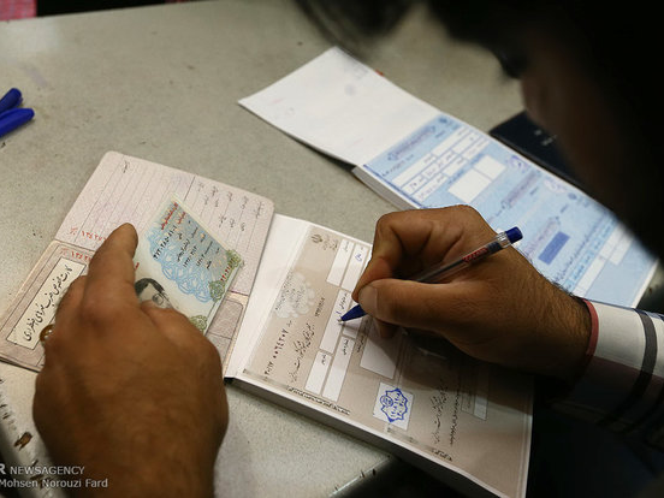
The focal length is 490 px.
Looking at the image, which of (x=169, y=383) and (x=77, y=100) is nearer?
(x=169, y=383)

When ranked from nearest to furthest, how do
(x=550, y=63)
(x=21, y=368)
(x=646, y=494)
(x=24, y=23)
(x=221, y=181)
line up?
(x=550, y=63)
(x=646, y=494)
(x=21, y=368)
(x=221, y=181)
(x=24, y=23)

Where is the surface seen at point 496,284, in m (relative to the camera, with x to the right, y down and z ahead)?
(0.17, 0.04, 0.51)

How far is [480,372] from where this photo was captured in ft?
1.83

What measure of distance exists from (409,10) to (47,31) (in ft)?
2.58

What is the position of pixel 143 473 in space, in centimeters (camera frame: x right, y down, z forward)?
(-15, 17, 38)

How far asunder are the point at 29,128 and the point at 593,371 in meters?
0.81

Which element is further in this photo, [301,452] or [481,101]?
[481,101]

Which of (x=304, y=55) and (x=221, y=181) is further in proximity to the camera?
(x=304, y=55)

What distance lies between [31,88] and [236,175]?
35cm

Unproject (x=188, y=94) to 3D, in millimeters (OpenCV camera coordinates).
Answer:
(-238, -256, 815)

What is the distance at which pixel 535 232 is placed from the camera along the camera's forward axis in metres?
0.74

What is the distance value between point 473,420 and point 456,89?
653mm

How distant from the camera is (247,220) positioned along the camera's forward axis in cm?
64

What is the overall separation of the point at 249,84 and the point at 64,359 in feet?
1.97

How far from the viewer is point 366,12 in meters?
0.34

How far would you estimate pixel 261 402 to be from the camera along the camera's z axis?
50 centimetres

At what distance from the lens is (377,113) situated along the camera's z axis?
855mm

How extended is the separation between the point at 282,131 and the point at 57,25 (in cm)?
46

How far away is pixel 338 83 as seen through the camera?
0.89 metres

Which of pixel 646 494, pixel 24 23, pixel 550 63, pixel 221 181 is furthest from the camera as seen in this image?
pixel 24 23

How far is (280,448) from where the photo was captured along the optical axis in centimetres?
47

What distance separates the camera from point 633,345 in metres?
0.57
